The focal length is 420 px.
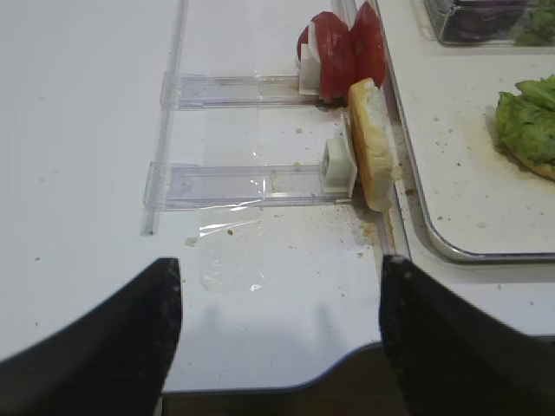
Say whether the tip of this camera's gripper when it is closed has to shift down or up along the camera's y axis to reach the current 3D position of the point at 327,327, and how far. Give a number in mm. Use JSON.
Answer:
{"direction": "down", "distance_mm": 61}

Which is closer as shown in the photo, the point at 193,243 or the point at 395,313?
the point at 395,313

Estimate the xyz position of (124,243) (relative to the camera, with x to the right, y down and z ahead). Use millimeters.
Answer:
(-109, 39, 300)

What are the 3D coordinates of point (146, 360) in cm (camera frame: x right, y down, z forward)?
(-2.9, 3.8, 9.3)

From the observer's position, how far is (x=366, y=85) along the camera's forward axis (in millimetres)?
266

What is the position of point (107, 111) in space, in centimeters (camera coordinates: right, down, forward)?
(-14.8, -6.6, 37.0)

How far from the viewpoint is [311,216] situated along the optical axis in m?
0.314

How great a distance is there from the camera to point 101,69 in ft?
1.306

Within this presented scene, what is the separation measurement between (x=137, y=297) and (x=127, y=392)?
1.8 cm

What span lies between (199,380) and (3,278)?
0.151 meters

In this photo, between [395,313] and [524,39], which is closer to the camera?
[395,313]

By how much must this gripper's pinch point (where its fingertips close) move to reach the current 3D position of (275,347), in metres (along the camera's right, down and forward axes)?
(-0.003, 0.071, 0.142)

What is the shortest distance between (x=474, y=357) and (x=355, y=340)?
0.688 ft

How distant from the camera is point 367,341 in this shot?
0.871 feet

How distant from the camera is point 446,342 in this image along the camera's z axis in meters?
0.079

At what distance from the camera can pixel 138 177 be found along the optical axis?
0.332 metres

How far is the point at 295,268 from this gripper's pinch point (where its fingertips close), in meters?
0.173

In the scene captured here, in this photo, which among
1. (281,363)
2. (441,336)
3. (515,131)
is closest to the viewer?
(441,336)

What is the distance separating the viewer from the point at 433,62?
403 mm

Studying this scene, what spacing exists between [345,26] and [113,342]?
1.078ft

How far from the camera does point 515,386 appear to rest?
58 mm

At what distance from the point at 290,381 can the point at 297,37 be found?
1.039 ft

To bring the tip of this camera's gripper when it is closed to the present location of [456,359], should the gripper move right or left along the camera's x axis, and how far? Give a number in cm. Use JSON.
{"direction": "right", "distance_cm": 3.0}

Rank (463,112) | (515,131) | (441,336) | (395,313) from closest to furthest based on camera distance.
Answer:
(441,336)
(395,313)
(515,131)
(463,112)

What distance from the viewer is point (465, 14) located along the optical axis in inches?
15.19

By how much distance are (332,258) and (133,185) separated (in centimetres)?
16.1
